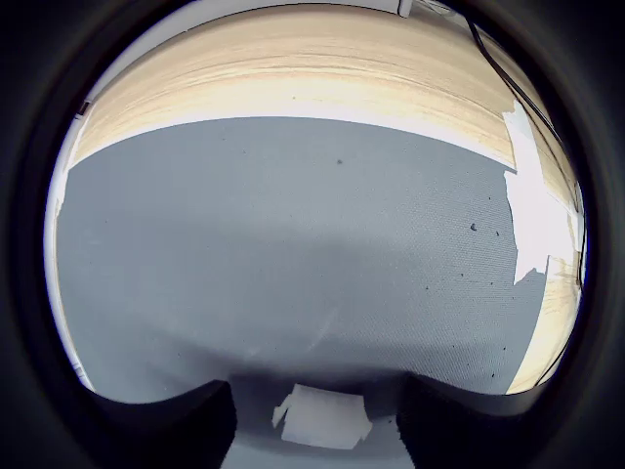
<question>Work out how far the surface at (157, 267) is from the camera's viewpoint. Measure in cm. Answer in a sentence.</question>
<answer>The surface at (157, 267) has a depth from the camera of 8.6 centimeters.</answer>
<question>Seen from the camera, which is farther off, the white terminal @ (320, 415) or the surface at (153, 380)? Answer in a sentence.</question>
<answer>From the camera's viewpoint, the farther of the white terminal @ (320, 415) and the surface at (153, 380) is the surface at (153, 380).</answer>
<question>Tell me how far into the scene the surface at (404, 123) sits, measured from the camera. Measure in cm. Answer in a sentence.</question>
<answer>The surface at (404, 123) appears at a camera distance of 7.9 centimeters.</answer>
<question>For this image, determine the depth of the surface at (416, 149). Measure in cm. Answer in a sentence.</question>
<answer>Measured from the camera, the surface at (416, 149) is 7.8 centimeters away.</answer>
<question>Can you tell how far the surface at (437, 89) is from the camera? Measure in cm. Answer in a sentence.</question>
<answer>The surface at (437, 89) lies at roughly 7.7 centimeters from the camera.</answer>
<question>Please report the distance between the lens and the surface at (192, 180). Measure in cm. Answer in a sentence.</question>
<answer>Relative to the camera, the surface at (192, 180) sits at a depth of 8.5 centimeters.</answer>
<question>depth from camera for the surface at (196, 84)
Measure in cm. Answer in a sentence.</question>
<answer>The surface at (196, 84) is at a depth of 8.6 centimeters.</answer>
